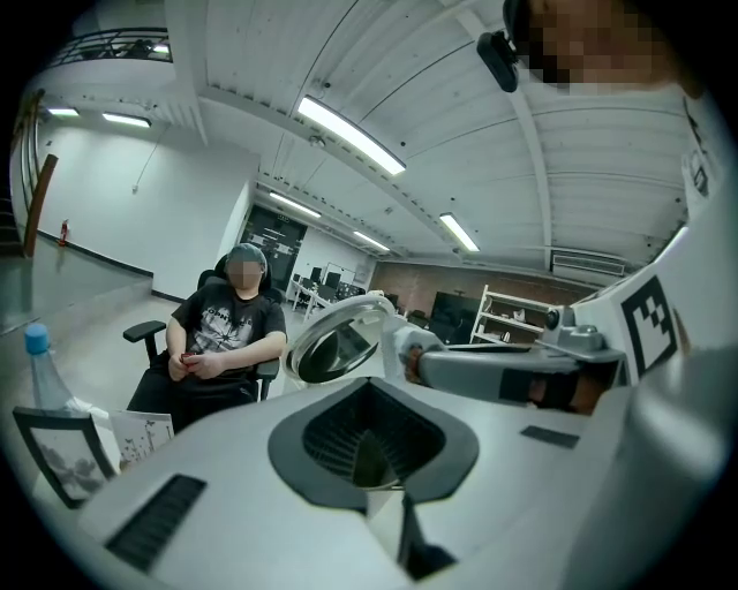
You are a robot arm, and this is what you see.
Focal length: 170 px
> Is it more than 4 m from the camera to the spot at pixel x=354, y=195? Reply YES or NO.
NO
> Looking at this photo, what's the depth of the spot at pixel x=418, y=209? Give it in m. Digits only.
2.88
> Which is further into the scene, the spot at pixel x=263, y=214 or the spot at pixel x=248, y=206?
spot at pixel x=263, y=214
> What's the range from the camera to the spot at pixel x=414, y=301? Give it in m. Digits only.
4.95
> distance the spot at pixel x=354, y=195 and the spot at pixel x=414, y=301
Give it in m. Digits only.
3.22
